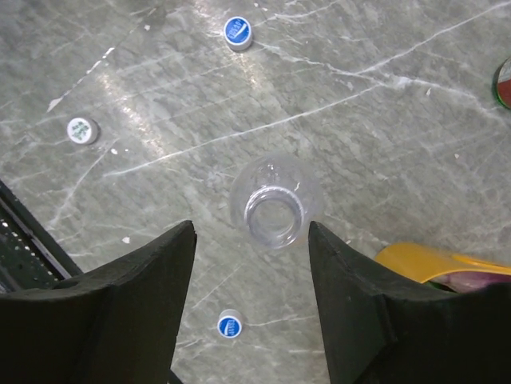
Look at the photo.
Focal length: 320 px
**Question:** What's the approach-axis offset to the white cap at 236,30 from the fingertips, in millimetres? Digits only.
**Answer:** 253

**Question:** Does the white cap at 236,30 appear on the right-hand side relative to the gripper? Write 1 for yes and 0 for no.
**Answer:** 0

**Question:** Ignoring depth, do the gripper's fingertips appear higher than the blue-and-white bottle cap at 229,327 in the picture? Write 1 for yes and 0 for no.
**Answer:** 1

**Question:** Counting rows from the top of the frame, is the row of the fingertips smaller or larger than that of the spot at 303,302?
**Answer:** smaller

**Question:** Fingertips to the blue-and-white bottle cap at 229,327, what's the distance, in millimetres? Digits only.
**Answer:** 269

